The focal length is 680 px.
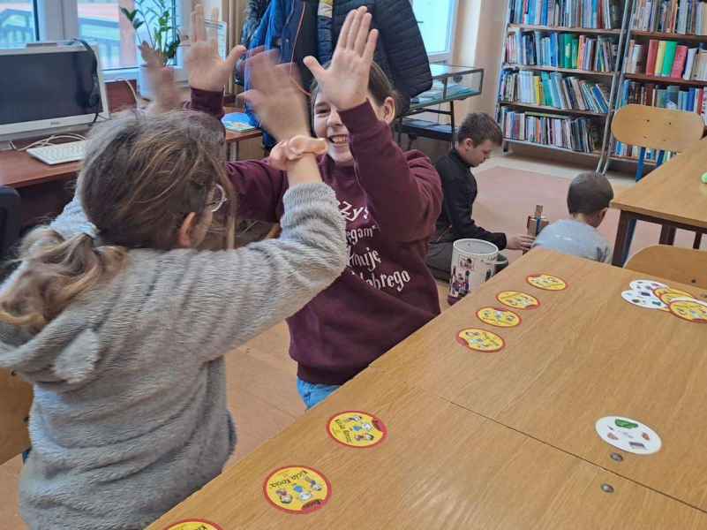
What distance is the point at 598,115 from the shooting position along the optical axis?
5.72m

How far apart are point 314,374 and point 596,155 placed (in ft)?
16.3

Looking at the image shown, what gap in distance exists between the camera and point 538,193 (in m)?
4.95

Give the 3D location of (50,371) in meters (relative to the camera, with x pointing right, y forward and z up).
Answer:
(-0.36, 0.81, -0.13)

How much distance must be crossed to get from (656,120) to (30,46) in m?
2.91

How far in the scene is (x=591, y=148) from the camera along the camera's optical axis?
576 cm

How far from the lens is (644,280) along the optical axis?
154 cm

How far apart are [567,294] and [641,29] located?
15.4 feet

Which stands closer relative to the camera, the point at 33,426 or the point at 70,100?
the point at 33,426

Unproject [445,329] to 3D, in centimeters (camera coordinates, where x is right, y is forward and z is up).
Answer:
(17, 127, -12)

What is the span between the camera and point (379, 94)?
55.0 inches

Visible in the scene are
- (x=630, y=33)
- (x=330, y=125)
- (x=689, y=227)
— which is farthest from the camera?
(x=630, y=33)

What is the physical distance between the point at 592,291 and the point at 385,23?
2243 mm

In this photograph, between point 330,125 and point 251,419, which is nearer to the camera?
point 330,125

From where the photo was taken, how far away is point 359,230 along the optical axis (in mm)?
1353

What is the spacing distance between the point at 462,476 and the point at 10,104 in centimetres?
242

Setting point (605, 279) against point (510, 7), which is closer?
point (605, 279)

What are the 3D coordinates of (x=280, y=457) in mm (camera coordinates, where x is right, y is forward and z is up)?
(-96, 896, -251)

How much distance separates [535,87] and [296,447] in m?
5.52

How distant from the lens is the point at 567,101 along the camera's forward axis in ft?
19.0

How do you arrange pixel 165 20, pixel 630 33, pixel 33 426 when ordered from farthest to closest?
pixel 630 33 > pixel 165 20 > pixel 33 426

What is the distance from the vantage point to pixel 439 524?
80 centimetres

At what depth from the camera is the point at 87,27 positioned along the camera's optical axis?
10.9 feet
